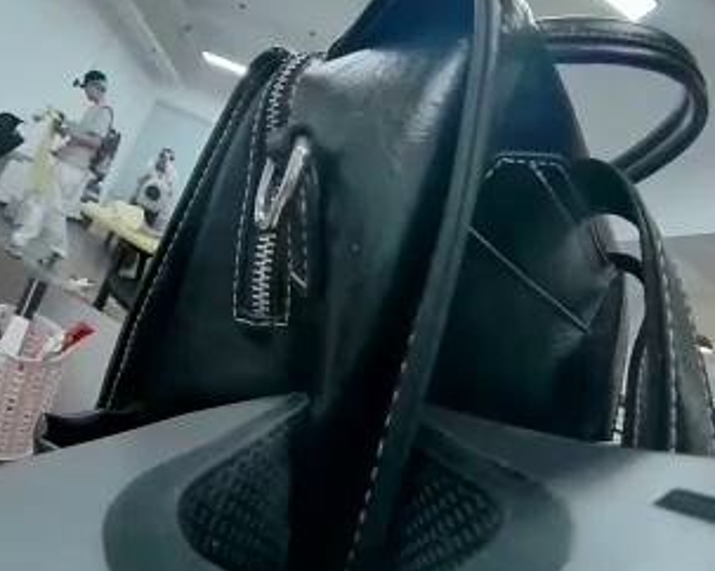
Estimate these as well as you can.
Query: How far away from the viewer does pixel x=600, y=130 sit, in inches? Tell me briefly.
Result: Pixel x=600, y=130 appears at a camera distance of 145.0 in.
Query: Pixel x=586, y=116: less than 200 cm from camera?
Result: No.
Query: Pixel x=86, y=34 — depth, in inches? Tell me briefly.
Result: The estimated depth of pixel x=86, y=34 from the camera is 113.8 in.
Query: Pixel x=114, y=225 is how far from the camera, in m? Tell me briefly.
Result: The estimated depth of pixel x=114, y=225 from the camera is 1.778 m.
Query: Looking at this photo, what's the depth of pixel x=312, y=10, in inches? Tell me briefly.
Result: The estimated depth of pixel x=312, y=10 from the camera is 138.9 in.
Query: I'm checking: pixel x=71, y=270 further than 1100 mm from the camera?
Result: Yes.
